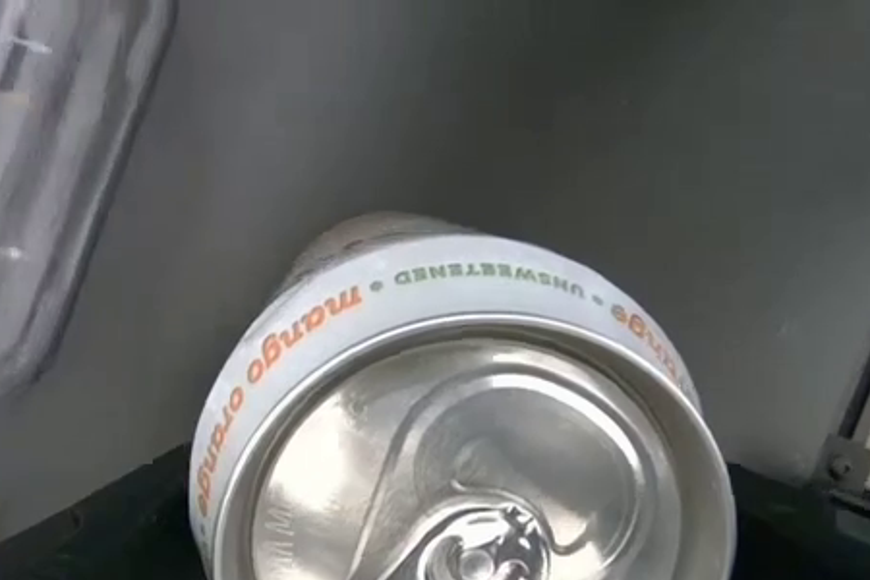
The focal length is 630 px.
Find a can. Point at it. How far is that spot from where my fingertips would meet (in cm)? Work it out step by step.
Where the fingertips would meet: at (432, 465), depth ≈ 11.0 cm
Can: at (461, 505), depth ≈ 7.4 cm
Ahead = object depth - fingertip depth = 7.4 - 11.0 = -3.6 cm
Right of the fingertips ≈ 0.0 cm
Down from the fingertips ≈ -0.1 cm
Straight-line distance = √(ahead² + right² + down²) = √((-3.6)² + 0.0² + (-0.1)²) = 3.6 cm
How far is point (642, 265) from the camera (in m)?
0.190
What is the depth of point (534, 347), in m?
0.072
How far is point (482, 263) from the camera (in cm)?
7.3
